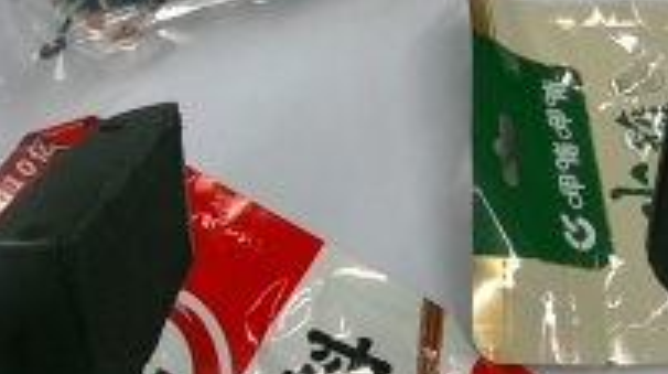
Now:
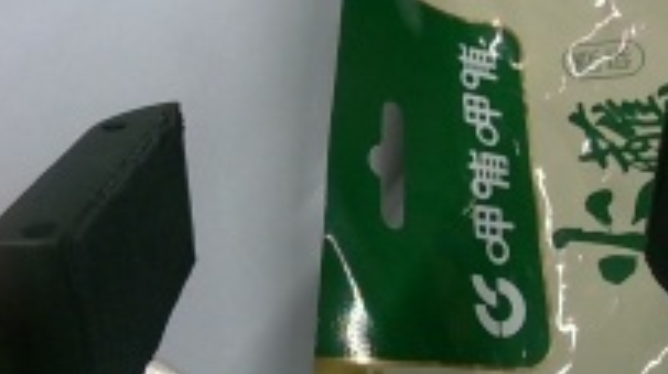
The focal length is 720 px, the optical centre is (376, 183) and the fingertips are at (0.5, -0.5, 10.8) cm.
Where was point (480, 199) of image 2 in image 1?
[562, 171]
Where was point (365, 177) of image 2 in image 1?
[493, 158]
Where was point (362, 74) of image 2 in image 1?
[484, 100]
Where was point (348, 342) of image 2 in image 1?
[494, 248]
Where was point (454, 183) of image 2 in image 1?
[546, 162]
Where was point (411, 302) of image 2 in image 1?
[526, 228]
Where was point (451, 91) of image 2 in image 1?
[539, 107]
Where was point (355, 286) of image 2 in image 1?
[495, 217]
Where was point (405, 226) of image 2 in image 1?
[519, 185]
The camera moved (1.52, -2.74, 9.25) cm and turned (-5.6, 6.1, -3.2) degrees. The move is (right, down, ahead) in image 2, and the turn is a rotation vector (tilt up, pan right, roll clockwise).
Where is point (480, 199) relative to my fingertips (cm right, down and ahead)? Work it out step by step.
In image 1: (562, 171)
Lens distortion: small
With the camera's turn undone = (562, 171) rotated by (5.6, -6.1, 3.2) degrees = (485, 109)
Shift in y = 109 − 199 = -90 px
Pixels from centre = 109 − 183 = -74 px
Depth = (focal length × move down − pixels from centre × move ahead) ÷ shift = (720 × (-2.74) − (-74) × 9.25) ÷ (-90) = (-1972.8 − (-684.5)) ÷ (-90) = -1288.3 ÷ (-90) = 14.3 cm
Right of the camera = (x − centre x) × depth ÷ focal length = (480 − 376) × 14.3 ÷ 720 = 2.1 cm
Down from the camera = (y − centre y) × depth ÷ focal length = (199 − 183) × 14.3 ÷ 720 = 0.3 cm
Offset = (right, down, depth) − fingertips = (2.1, 0.3, 14.3) − (0.5, -0.5, 10.8) = (1.6, 0.8, 3.5) cm
Between the fingers? no
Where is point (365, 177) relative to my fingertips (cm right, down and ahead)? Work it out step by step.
In image 1: (493, 158)
Lens distortion: small
With the camera's turn undone = (493, 158) rotated by (5.6, -6.1, 3.2) degrees = (419, 92)
Shift in y = 92 − 177 = -85 px
Pixels from centre = 92 − 183 = -91 px
Depth = (focal length × move down − pixels from centre × move ahead) ÷ shift = (720 × (-2.74) − (-91) × 9.25) ÷ (-85) = (-1972.8 − (-841.75)) ÷ (-85) = -1131.05 ÷ (-85) = 13.3 cm
Right of the camera = (x − centre x) × depth ÷ focal length = (365 − 376) × 13.3 ÷ 720 = -0.2 cm
Down from the camera = (y − centre y) × depth ÷ focal length = (177 − 183) × 13.3 ÷ 720 = -0.1 cm
Offset = (right, down, depth) − fingertips = (-0.2, -0.1, 13.3) − (0.5, -0.5, 10.8) = (-0.7, 0.4, 2.5) cm
Between the fingers? no
